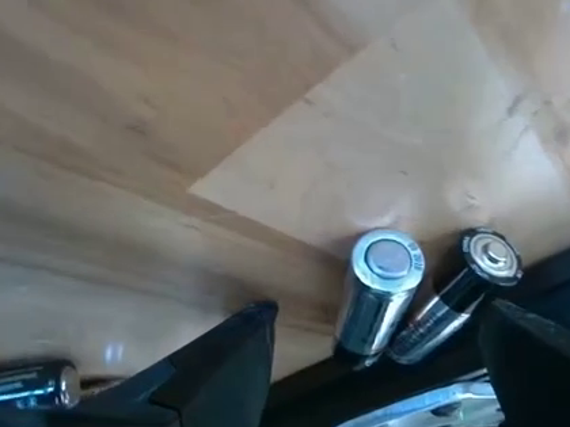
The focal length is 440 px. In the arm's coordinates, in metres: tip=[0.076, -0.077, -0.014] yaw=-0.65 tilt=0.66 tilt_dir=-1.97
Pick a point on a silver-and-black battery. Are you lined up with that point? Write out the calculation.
Silver-and-black battery: pixel (387, 262)
Spot straight below the gripper: (382, 315)
Error right in the picture ≈ -0.002 m
Error up in the picture ≈ 0.027 m
Picture right, in the arm's axes = (cos(yaw), sin(yaw)) = (cos(-0.65), sin(-0.65)) = (0.796, -0.605)
Picture up, in the arm's axes = (-sin(yaw), cos(yaw)) = (0.605, 0.796)
Move = error right * picture right + error up * picture up = -0.002 * (0.796, -0.605) + 0.027 * (0.605, 0.796) = (0.015, 0.023) m
New position = tip + move = (0.076, -0.077) + (0.015, 0.023) = (0.091, -0.054) m
Distance to move = sqrt(0.015^2 + 0.023^2) = 0.027 m
Lined up (within 0.02 m)? 0.027 >= 0.02, so no
